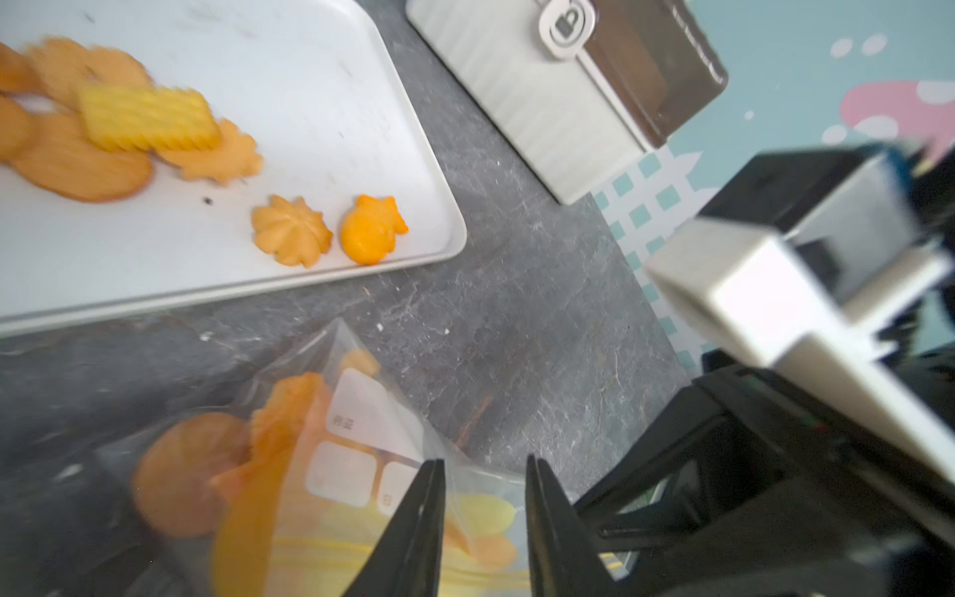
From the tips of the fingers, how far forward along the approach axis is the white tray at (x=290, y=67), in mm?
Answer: approximately 232 mm
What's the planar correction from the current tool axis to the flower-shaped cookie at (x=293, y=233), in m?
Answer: left 0.107 m, then up 0.029 m
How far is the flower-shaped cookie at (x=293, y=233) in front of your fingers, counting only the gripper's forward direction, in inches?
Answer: approximately 4.8 in
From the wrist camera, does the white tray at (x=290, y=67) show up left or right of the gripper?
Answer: left
